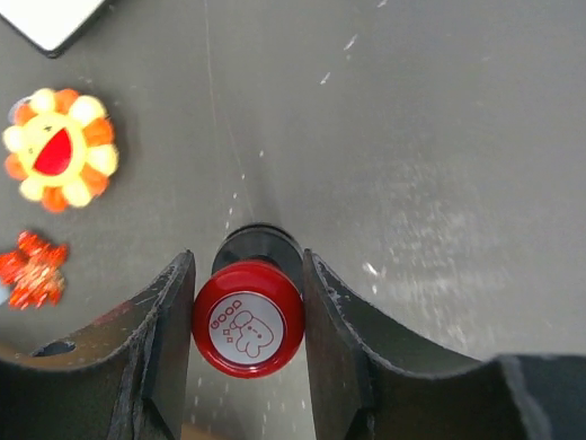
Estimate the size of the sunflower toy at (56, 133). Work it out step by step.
True size ~ 6.3 cm
Endpoints: (48, 89), (70, 204)
Apparent size = sqrt((70 - 48)**2 + (204 - 89)**2) = 117 px
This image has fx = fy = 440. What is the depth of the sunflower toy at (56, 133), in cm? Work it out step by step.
Distance = focal length * true size / apparent size = 440 * 6.3 / 117 = 23.7 cm
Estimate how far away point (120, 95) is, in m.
0.249
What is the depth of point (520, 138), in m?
0.229
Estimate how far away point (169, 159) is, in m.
0.249
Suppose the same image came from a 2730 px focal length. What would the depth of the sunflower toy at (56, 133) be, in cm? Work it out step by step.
Distance = focal length * true size / apparent size = 2730 * 6.3 / 117 = 147.0 cm
